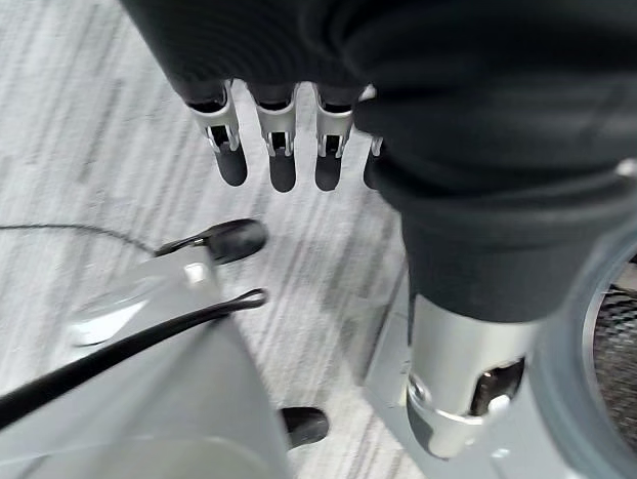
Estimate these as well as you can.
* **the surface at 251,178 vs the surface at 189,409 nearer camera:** the surface at 189,409
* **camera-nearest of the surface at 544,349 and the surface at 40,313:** the surface at 544,349
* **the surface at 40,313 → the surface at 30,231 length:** 13.1 cm
